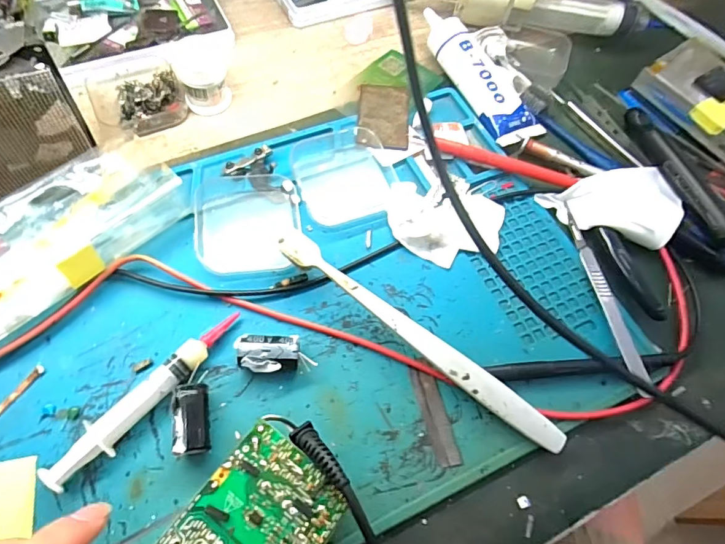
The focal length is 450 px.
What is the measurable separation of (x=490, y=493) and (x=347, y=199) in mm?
189

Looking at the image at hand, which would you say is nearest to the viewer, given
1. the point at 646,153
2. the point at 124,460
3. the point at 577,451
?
the point at 124,460

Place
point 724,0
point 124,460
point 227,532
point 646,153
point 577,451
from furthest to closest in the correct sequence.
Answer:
point 724,0, point 646,153, point 577,451, point 124,460, point 227,532

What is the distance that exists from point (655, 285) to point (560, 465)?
0.13m

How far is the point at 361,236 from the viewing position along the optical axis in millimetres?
291

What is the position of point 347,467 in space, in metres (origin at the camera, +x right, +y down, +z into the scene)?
(-0.008, 0.098, 0.228)

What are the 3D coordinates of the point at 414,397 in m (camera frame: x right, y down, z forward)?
(0.027, 0.068, 0.248)

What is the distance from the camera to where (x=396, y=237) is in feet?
0.95

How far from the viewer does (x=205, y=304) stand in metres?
0.26

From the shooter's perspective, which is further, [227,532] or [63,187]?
[63,187]

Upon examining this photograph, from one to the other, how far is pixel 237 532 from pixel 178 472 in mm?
49

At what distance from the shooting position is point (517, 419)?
23.9 cm

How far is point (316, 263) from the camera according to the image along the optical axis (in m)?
0.25

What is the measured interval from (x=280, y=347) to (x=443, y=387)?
0.09m

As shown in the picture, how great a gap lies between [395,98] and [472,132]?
6.3 centimetres

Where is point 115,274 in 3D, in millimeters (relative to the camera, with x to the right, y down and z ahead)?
(-145, 1, 257)

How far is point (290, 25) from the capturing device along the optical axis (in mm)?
390

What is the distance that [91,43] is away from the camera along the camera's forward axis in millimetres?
348

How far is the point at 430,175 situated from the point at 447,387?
0.481ft

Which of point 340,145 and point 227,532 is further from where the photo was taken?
point 340,145

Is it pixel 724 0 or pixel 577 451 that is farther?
pixel 724 0

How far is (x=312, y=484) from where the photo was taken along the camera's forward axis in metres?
0.20

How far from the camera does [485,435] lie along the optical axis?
0.798ft
